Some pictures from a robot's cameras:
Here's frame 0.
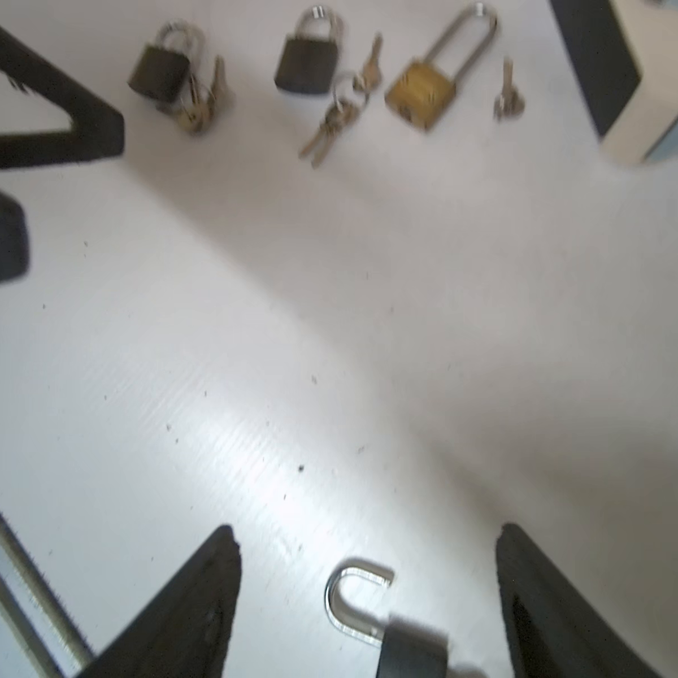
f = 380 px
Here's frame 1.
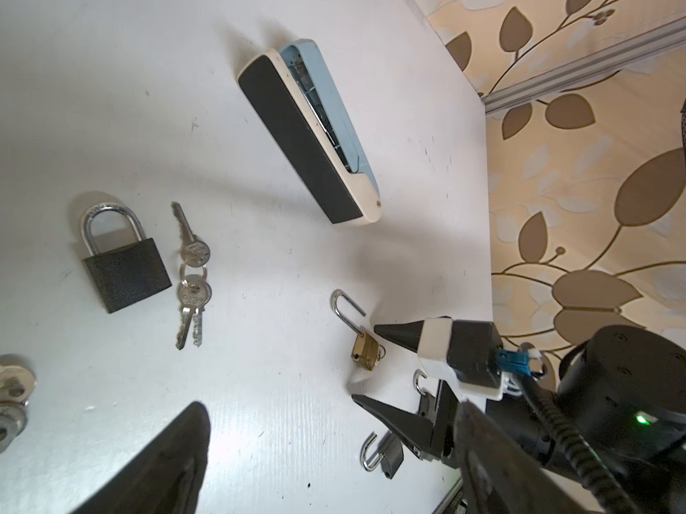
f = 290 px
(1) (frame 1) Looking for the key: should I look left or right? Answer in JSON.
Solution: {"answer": "left"}
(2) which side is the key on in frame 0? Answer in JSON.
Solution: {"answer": "right"}
